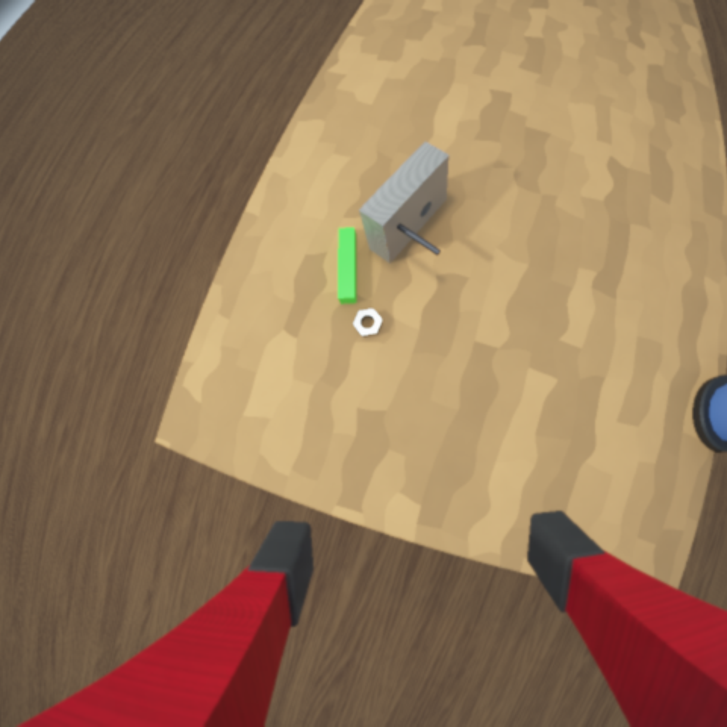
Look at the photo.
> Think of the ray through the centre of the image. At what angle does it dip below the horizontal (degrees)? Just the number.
76
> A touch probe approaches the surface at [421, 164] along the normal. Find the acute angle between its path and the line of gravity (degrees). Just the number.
0
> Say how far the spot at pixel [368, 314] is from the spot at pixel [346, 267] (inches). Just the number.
2.3
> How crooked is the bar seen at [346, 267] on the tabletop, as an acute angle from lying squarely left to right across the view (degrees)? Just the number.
89
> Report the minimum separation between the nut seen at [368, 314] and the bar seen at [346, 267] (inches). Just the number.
0.6
